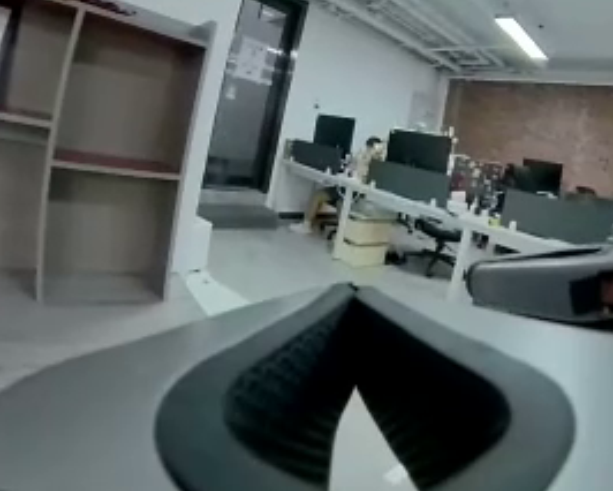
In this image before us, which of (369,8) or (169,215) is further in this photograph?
(369,8)

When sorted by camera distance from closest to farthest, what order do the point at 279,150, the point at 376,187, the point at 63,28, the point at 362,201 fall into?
the point at 63,28, the point at 376,187, the point at 362,201, the point at 279,150

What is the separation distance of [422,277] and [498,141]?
2.678 metres

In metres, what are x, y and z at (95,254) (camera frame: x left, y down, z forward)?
(0.484, 0.046, 0.782)

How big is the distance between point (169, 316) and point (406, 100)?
4783 mm

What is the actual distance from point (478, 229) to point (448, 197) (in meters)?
0.339

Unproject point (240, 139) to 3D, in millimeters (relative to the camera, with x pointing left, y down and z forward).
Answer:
(711, -1083, 3551)

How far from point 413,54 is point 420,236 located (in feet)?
8.740

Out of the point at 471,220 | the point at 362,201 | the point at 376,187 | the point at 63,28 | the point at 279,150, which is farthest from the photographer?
the point at 279,150

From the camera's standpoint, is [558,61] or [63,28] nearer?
[63,28]

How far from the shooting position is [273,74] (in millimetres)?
3429

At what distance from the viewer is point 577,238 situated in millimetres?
1749

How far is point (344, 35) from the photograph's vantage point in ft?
11.928

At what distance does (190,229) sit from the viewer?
895 millimetres

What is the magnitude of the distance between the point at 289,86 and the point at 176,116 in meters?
3.159

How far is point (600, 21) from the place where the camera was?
89.33 inches

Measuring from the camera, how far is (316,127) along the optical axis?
11.563ft

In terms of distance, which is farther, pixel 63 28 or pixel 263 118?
pixel 263 118

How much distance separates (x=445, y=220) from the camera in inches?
90.20

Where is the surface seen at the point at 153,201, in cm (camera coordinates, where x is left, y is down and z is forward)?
(36.5, -8.8, 81.2)

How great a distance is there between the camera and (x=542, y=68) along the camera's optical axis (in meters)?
3.640

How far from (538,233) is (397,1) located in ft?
8.660

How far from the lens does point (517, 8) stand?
2.589 meters
